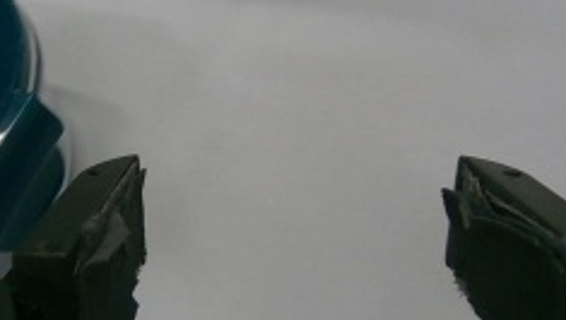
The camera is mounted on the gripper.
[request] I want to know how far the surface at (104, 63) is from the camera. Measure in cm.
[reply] 24.8 cm
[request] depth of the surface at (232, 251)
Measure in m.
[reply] 0.192 m
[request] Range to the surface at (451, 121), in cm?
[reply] 20.6 cm
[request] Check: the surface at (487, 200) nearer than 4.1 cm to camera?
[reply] no
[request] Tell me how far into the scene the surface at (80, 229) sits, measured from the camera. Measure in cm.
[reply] 7.3 cm
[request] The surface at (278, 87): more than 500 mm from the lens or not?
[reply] no
